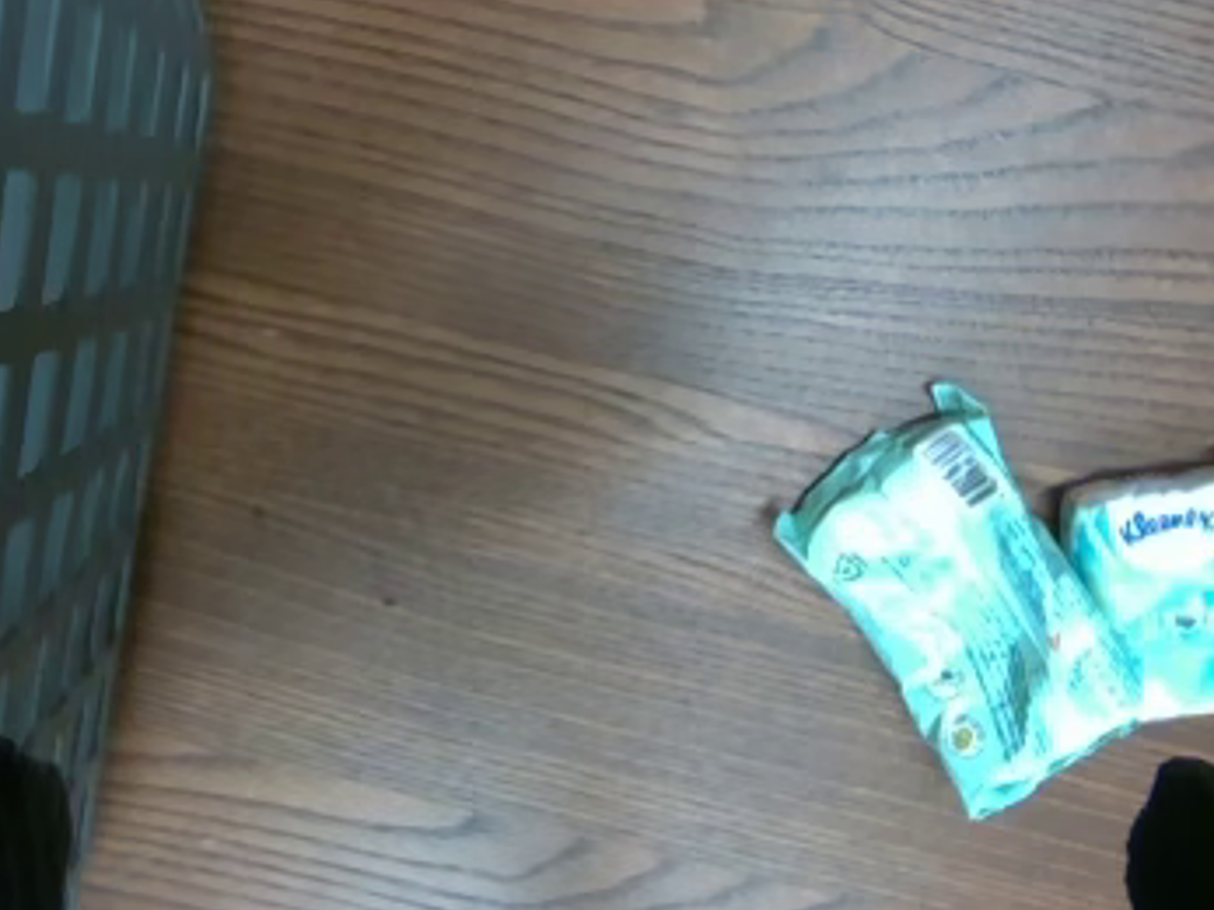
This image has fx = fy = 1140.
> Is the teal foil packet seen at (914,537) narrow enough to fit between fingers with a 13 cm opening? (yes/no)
Yes
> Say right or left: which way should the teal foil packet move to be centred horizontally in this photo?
Left
